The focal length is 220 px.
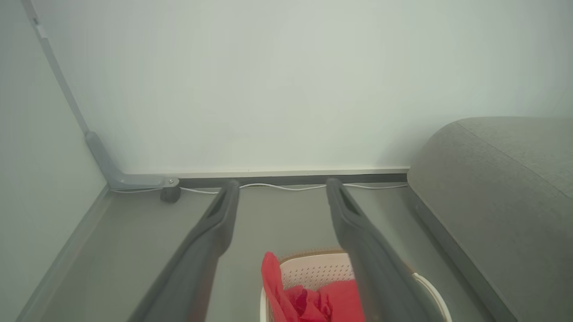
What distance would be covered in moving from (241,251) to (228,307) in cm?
14.0

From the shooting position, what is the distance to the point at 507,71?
638 millimetres

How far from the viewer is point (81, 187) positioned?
1.825ft

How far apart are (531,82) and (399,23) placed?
0.545 meters

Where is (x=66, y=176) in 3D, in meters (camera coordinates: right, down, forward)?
(-0.542, 0.016, 0.506)

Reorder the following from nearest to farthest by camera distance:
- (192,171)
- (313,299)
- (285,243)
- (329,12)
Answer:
(313,299)
(329,12)
(285,243)
(192,171)

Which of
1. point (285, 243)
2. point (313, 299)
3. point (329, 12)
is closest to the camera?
point (313, 299)

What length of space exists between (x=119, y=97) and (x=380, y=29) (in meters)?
0.691

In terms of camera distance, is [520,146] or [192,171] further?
[192,171]

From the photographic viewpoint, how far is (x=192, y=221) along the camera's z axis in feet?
2.163

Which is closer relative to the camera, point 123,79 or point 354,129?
point 123,79

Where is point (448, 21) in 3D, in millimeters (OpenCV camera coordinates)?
(407, -381, 534)

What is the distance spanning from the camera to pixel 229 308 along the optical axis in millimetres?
479

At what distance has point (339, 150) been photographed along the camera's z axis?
766 millimetres

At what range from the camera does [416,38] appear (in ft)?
1.823

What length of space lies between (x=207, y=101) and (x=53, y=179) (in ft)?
1.317

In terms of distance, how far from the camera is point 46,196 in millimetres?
453

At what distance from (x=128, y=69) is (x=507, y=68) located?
1.067m

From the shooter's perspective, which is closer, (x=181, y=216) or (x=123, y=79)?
(x=123, y=79)

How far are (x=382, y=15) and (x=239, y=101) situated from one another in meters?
0.416

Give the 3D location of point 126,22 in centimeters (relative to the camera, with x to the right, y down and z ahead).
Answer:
(-35.6, -32.4, 45.6)

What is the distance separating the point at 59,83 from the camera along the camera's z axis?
47.9cm

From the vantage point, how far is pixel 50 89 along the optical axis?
17.88 inches
